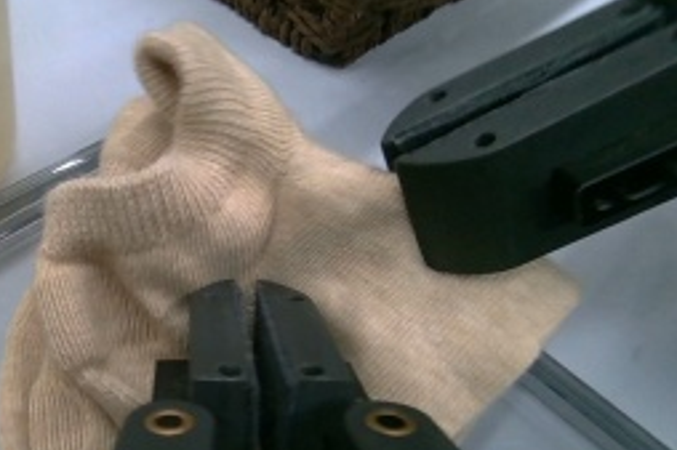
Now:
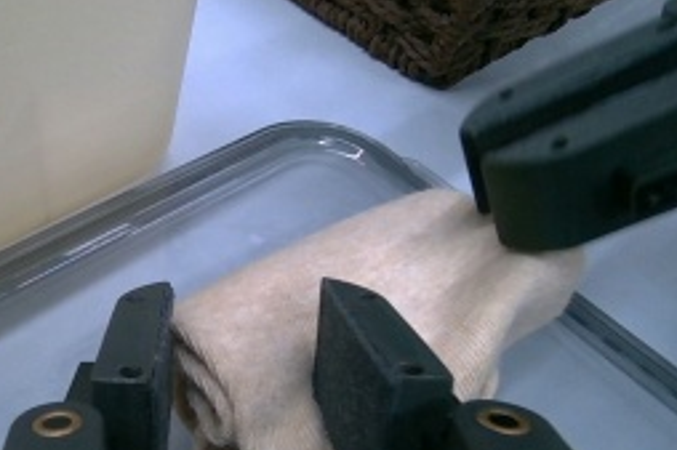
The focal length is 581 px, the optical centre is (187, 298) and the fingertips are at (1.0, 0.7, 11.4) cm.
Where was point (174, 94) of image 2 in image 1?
[4, 85]
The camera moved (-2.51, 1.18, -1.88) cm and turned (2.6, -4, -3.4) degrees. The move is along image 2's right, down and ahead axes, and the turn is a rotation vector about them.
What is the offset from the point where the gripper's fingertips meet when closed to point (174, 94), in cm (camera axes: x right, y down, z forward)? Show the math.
In image 1: (4, 85)
Lens distortion: small
Without the rotation = (4, 85) rotated by (-2.6, 4, 3.4) degrees = (62, 109)
Parallax in x = 62 - 174 = -112 px
Pixels from centre = 62 - 187 = -125 px
Depth = (focal length * move right - pixels from centre * move ahead) / parallax = (581 * (-2.51) - (-125) * (-1.88)) / (-112) = (-1458.31 - 235) / (-112) = -1693.31 / (-112) = 15.1 cm
Right of the camera = (x - centre x) * depth / focal length = (174 - 187) * 15.1 / 581 = -0.3 cm
Down from the camera = (y - centre y) * depth / focal length = (94 - 298) * 15.1 / 581 = -5.3 cm
From the fingertips = (right, down, depth) - fingertips = (-0.3, -5.3, 15.1) - (1.0, 0.7, 11.4) = (-1.3, -6.0, 3.7) cm
Between the fingers? no
